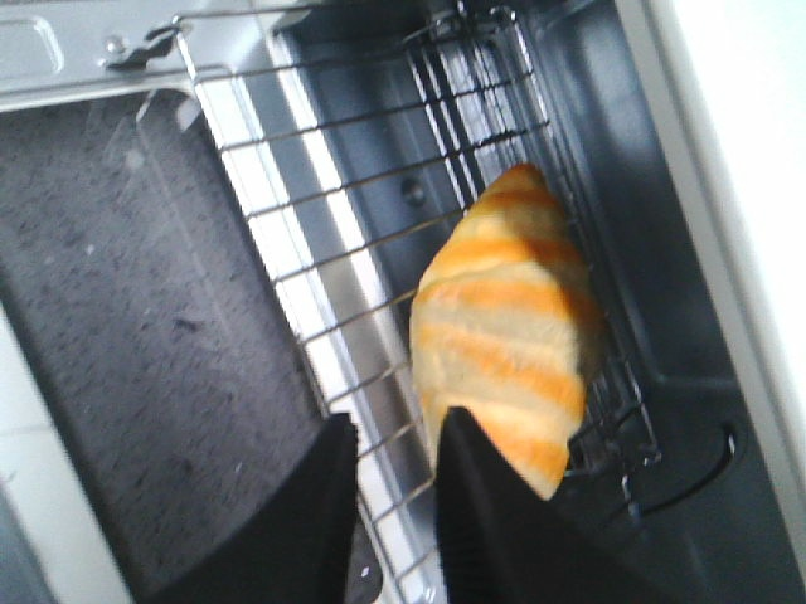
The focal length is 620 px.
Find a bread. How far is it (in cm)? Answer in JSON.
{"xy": [505, 313], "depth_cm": 20.3}
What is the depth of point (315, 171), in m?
0.26
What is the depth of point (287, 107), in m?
0.25
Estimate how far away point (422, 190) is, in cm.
30.4
